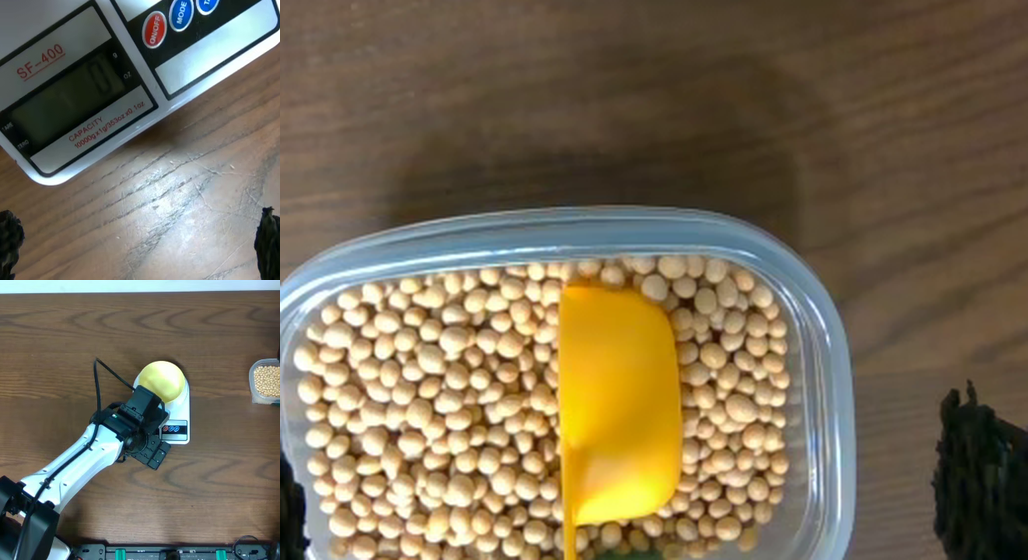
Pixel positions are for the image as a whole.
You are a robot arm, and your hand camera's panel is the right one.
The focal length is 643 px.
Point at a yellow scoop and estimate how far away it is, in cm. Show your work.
Position in the image: (618, 399)
Opposite edges: (559, 444), (681, 444)
Span in pixels = 681 - 559 = 122 px
Real span ≈ 3.3 cm
Distance from the camera = focal length · real span / span in pixels = 643 · 3.3 / 122 = 17.4 cm
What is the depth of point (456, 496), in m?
0.18
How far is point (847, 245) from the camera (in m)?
0.23
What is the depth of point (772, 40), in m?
0.22
